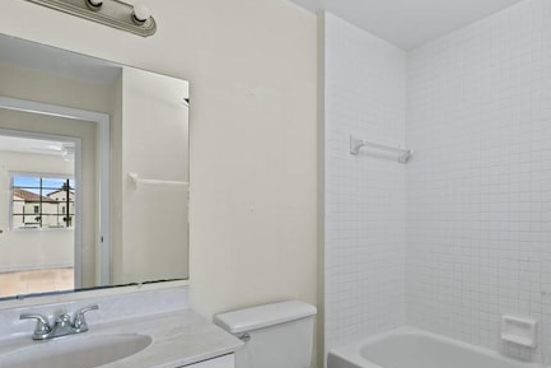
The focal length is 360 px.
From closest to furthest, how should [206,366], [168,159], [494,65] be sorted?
[206,366] < [168,159] < [494,65]

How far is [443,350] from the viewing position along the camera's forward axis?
6.76 feet

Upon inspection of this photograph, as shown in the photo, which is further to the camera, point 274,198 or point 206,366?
point 274,198

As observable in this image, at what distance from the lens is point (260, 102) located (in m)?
1.96

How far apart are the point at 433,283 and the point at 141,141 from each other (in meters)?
1.91

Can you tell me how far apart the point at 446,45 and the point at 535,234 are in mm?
1330

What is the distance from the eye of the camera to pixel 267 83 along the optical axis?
6.55ft

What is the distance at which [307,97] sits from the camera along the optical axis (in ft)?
7.05

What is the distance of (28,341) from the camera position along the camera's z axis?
125 centimetres

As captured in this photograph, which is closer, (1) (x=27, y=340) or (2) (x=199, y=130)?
(1) (x=27, y=340)

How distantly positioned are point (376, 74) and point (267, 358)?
6.11 feet

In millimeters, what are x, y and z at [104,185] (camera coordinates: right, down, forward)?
(-683, 14, 1555)

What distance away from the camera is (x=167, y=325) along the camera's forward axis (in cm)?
139

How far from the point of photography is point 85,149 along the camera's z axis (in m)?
1.54

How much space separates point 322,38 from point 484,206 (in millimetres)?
1386

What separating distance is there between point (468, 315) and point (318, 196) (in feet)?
3.87

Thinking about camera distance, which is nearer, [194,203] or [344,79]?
[194,203]

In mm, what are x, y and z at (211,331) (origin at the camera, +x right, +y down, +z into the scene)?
(-227, 542, 1293)

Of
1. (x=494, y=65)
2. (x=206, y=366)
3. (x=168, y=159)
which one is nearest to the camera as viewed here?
(x=206, y=366)

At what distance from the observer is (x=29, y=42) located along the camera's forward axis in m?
1.43

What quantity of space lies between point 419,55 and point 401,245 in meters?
1.33

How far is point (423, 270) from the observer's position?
2.30 m

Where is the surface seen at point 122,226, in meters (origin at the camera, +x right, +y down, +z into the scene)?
(-0.63, 0.18, 1.58)
